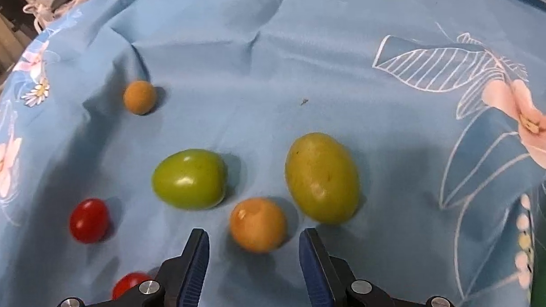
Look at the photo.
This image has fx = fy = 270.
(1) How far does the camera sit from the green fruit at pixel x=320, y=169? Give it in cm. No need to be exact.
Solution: About 12 centimeters
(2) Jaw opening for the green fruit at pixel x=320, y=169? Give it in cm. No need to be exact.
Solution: About 3 centimeters
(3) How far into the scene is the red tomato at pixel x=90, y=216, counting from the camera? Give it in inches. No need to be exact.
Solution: About 6 inches
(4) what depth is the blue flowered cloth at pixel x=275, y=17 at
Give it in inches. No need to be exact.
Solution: About 8 inches
